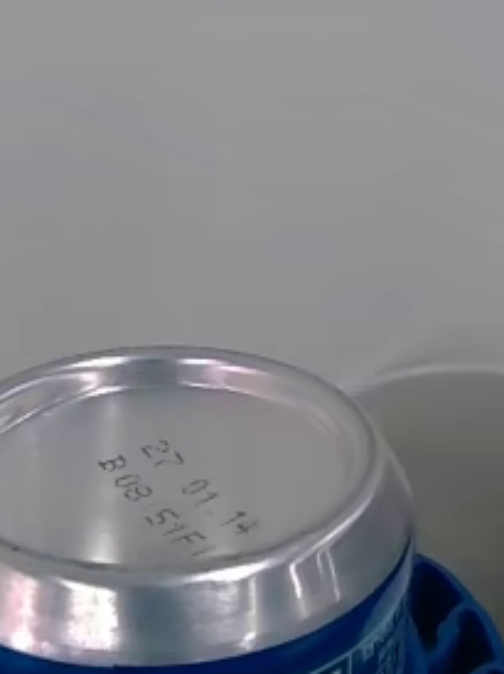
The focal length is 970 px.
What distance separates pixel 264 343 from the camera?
0.503m

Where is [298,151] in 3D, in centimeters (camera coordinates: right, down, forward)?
(2.2, -9.0, 46.5)

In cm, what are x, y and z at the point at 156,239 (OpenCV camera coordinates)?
(-4.3, -4.4, 43.1)

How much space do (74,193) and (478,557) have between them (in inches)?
14.30

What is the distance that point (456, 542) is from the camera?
0.618 meters

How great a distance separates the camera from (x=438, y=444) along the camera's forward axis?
0.594 meters

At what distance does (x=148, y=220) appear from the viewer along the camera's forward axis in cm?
42.5

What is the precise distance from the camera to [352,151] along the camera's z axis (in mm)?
487

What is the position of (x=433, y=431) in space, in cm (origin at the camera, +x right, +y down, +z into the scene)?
(10.7, 5.5, 59.1)

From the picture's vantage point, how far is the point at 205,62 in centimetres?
41.2

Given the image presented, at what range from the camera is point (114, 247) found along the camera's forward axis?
0.419 m

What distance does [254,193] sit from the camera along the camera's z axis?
0.459m

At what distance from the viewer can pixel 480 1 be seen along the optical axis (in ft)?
1.636

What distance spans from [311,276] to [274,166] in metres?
0.072
